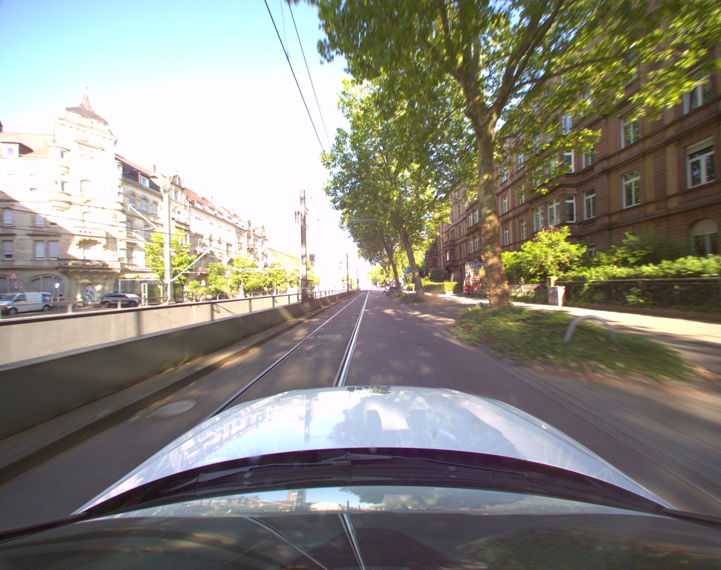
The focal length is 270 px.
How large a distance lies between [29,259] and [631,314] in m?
49.1

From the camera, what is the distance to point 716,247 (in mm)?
12466

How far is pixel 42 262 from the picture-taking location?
94.0 feet

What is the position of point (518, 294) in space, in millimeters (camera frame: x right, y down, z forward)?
(10491, 748, 18553)

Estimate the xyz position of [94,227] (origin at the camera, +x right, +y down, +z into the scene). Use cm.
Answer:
(-3091, -625, 3078)

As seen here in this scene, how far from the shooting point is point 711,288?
8.14 meters

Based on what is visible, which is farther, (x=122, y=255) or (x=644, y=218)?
(x=122, y=255)

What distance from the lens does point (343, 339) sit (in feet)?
25.2

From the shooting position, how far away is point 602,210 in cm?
1837

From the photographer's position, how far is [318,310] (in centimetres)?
1621

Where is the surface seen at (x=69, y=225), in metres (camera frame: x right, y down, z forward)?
(-32.03, -6.23, 29.19)

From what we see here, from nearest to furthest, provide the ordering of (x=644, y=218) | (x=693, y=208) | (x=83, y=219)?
(x=693, y=208) < (x=644, y=218) < (x=83, y=219)

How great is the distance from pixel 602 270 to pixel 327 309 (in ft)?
49.2

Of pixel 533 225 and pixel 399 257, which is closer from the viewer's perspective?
pixel 533 225

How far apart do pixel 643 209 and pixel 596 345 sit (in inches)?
682

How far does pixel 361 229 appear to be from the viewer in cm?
4008

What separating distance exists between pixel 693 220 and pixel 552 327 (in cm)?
1548

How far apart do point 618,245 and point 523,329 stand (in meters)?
13.6

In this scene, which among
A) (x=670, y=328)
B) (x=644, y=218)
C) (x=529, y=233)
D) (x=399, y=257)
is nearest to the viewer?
(x=670, y=328)

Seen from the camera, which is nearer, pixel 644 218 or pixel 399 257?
pixel 644 218

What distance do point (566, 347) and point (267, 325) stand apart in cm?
825

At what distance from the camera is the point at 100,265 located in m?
30.3

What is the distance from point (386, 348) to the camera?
651 centimetres
